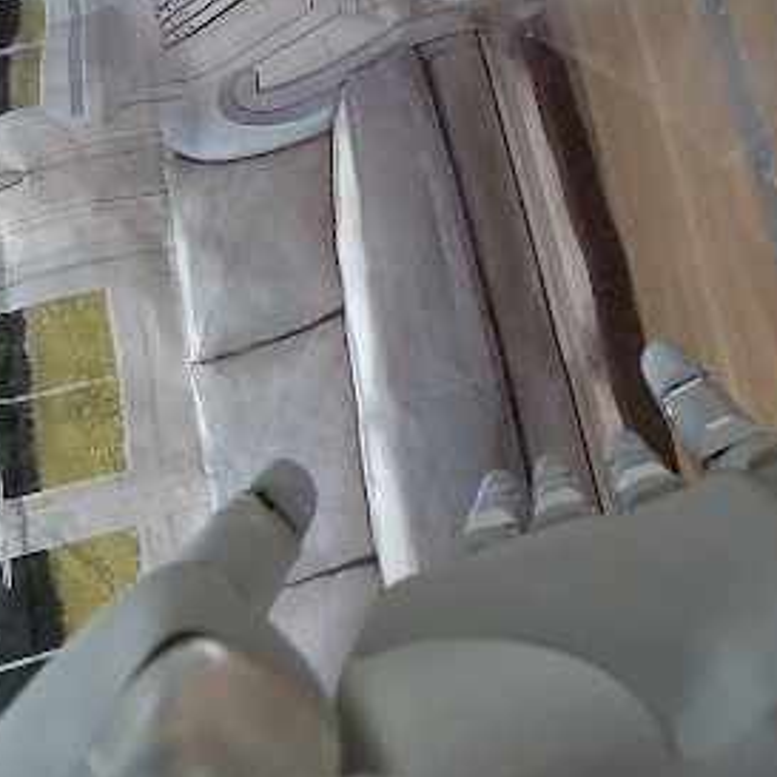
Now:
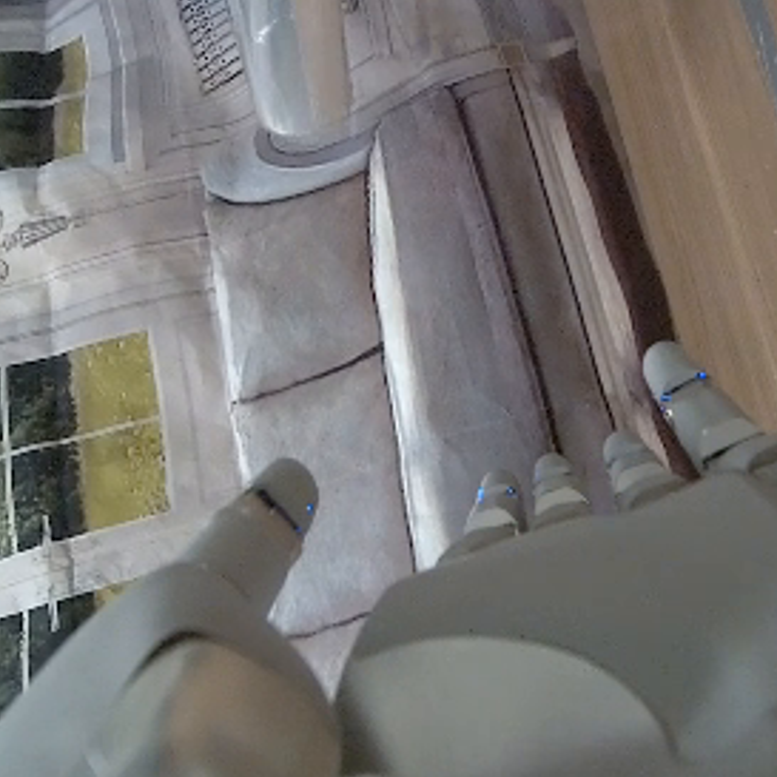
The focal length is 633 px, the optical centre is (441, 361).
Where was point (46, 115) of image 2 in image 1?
[2, 64]
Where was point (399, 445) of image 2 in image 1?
[359, 408]
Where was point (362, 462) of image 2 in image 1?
[322, 425]
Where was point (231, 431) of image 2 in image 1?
[191, 392]
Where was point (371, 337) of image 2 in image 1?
[333, 300]
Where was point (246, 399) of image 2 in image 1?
[205, 360]
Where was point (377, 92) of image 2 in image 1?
[343, 50]
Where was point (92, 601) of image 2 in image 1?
[47, 559]
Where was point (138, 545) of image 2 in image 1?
[93, 504]
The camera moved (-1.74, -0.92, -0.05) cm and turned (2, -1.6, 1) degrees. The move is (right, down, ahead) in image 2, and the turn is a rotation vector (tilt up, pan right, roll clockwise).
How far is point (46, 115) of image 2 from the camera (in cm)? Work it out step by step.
In image 1: (2, 64)
Lens distortion: small, but non-square pixels can throw off triangulation
Estimated depth ≈ 65.8 cm
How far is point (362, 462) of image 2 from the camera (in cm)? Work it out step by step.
In image 1: (322, 425)
Lens distortion: small, but non-square pixels can throw off triangulation
Estimated depth ≈ 51.3 cm
